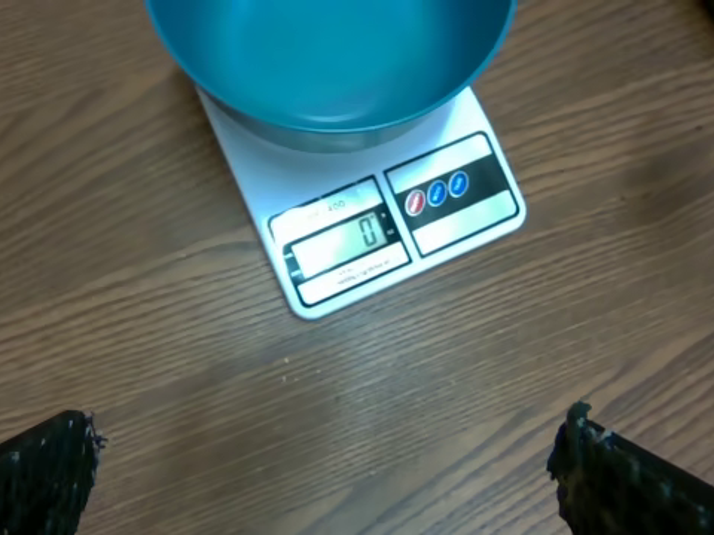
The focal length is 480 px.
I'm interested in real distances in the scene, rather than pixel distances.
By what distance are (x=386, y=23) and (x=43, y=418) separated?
296 mm

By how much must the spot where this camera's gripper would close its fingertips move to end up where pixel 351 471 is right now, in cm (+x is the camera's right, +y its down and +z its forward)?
(0.3, 8.1, 17.6)

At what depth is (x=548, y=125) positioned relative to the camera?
322mm

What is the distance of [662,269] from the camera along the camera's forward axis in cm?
31.2

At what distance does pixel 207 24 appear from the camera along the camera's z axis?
0.251 m

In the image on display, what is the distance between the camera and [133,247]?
28.0 cm

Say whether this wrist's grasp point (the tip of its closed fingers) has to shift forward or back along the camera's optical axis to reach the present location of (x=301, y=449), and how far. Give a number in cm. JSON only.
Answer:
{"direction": "forward", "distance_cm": 17.6}

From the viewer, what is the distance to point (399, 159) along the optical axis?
11.14 inches

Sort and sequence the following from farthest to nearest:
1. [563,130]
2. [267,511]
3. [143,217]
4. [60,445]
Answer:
[563,130], [143,217], [267,511], [60,445]

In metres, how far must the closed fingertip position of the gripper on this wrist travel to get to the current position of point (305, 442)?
0.190

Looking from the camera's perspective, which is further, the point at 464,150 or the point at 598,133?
the point at 598,133

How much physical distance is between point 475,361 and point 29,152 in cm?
29.9

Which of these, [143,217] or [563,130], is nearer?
[143,217]

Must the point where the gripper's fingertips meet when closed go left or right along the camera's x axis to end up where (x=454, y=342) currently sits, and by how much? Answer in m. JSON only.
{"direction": "right", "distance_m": 0.063}

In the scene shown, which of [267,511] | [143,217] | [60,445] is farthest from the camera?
[143,217]

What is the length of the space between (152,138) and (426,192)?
0.171 meters

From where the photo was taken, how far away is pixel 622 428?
0.292 meters

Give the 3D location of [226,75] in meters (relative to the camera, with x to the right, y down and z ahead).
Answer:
(-0.071, -0.104, 0.258)

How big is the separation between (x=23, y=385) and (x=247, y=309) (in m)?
0.132

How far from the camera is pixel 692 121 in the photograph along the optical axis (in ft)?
1.093

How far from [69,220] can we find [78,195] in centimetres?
1.6

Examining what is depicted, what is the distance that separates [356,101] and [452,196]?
78 millimetres

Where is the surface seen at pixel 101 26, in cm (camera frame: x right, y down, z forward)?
(-16.6, -15.7, 30.4)

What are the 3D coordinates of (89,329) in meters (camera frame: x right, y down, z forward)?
(-0.154, 0.036, 0.270)

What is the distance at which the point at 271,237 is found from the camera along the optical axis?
269 mm

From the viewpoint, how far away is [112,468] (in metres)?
0.258

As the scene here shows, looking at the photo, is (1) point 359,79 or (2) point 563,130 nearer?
(1) point 359,79
